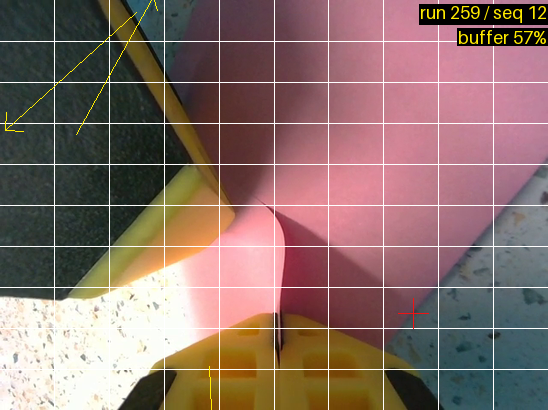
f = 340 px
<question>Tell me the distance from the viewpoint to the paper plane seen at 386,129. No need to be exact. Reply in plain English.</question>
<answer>3in or so.</answer>
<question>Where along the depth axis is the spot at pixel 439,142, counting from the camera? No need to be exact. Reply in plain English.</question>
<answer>Roughly 3in from the viewpoint.</answer>
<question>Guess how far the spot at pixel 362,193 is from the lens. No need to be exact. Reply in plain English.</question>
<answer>3in or so.</answer>
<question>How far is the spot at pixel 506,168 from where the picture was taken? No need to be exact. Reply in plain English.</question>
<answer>It's roughly 3in from the lens.</answer>
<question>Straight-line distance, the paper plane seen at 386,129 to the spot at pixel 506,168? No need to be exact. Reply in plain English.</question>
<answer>I get 1in.</answer>
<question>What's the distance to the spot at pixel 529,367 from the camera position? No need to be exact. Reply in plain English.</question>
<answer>The spot at pixel 529,367 sits about 3in away.</answer>
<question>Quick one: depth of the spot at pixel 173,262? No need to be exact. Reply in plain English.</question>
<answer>Estimated at 3in.</answer>
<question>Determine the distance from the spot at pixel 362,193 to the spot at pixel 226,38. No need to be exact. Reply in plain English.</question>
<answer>2in</answer>
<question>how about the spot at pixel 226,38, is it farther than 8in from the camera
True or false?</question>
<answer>False</answer>
